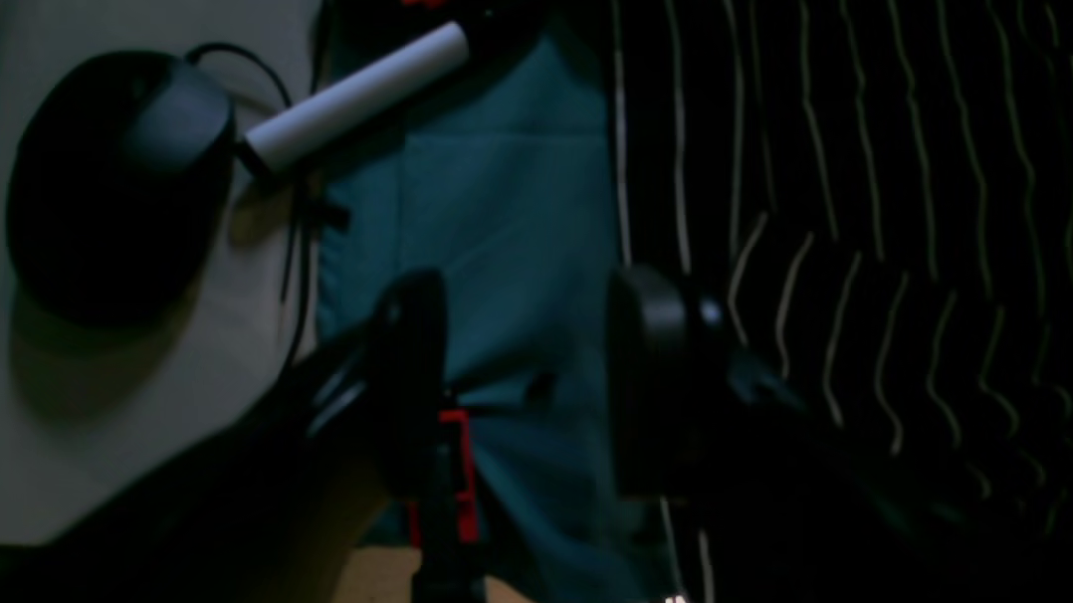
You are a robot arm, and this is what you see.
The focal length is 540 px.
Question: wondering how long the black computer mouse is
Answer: It's 10.9 cm long.

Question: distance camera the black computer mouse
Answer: That's 19.9 cm.

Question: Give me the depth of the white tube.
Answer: Its depth is about 21.7 cm.

